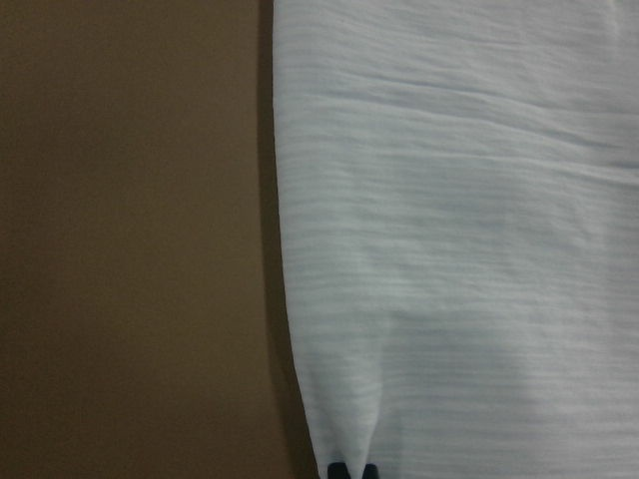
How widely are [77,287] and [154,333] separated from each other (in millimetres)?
30

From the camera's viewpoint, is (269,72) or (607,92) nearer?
(269,72)

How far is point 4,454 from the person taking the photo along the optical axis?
14.1 cm

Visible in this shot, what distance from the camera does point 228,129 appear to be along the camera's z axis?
17.3 centimetres

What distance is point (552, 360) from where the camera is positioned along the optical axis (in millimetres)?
169

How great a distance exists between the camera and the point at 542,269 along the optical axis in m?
0.177

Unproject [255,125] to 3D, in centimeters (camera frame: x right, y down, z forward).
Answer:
(-2.4, -4.4, 17.5)

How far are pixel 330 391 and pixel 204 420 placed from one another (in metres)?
0.042

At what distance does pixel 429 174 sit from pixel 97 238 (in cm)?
12.2

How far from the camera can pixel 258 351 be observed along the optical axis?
0.158 m

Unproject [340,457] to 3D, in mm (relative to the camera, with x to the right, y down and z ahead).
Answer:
(7, 68, 146)

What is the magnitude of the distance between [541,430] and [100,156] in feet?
0.598

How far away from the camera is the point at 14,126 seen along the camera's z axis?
161mm

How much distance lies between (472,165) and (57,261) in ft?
0.506

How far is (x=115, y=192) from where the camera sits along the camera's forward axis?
16.2 centimetres

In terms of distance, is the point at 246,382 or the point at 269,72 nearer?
the point at 246,382

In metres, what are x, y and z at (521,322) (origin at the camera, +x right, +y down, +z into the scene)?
(0.074, 0.029, 0.170)

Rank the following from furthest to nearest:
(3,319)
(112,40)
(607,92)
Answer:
(607,92) → (112,40) → (3,319)

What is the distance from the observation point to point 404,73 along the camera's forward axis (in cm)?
18.6

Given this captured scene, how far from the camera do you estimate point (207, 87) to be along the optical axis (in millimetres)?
175

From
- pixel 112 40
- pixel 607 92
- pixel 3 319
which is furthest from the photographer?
pixel 607 92

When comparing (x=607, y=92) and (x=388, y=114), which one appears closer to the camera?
(x=388, y=114)

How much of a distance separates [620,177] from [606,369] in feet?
0.262
